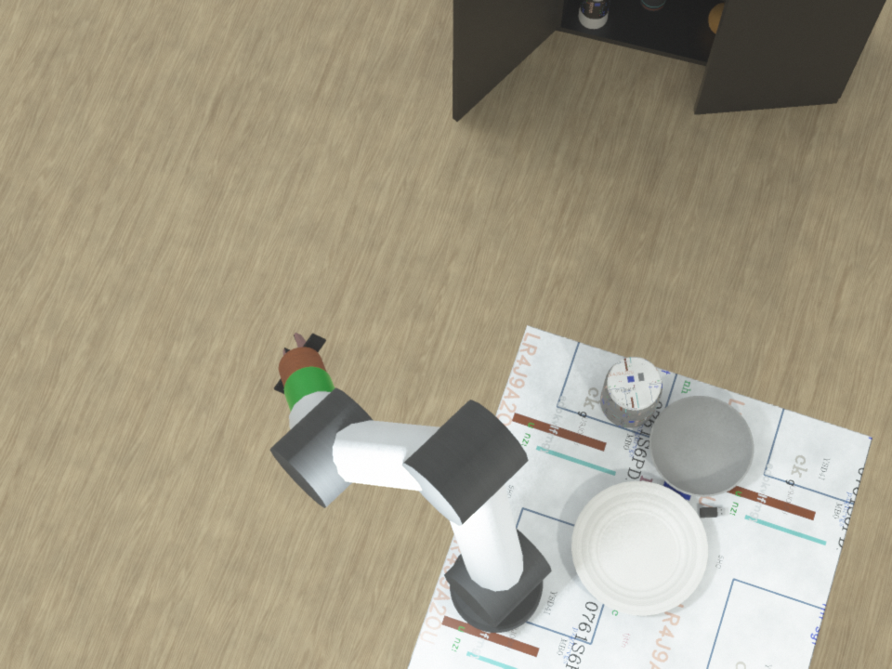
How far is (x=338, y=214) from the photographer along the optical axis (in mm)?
3512

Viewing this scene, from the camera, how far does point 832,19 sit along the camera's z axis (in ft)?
10.636

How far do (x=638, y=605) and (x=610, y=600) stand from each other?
41mm

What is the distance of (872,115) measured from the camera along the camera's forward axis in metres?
3.582

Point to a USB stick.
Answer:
(712, 512)

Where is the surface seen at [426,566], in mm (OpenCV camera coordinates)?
(-36, 433, 3281)

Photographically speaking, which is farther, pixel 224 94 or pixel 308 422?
pixel 224 94

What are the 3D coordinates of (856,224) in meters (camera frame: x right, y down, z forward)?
(0.818, -0.220, 3.504)

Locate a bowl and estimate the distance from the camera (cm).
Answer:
[701, 446], 266.4 cm

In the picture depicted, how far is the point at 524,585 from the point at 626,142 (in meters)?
1.351

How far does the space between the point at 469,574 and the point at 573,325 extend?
1.075m

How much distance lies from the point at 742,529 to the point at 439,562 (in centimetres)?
81.1

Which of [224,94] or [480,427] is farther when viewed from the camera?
[224,94]

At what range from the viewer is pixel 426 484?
207.8 centimetres

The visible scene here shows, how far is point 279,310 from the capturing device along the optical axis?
3445 millimetres

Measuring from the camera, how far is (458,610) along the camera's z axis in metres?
2.561

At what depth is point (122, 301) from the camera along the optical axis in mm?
3452

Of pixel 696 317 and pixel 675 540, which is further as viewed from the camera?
pixel 696 317

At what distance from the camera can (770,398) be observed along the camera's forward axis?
338.7cm
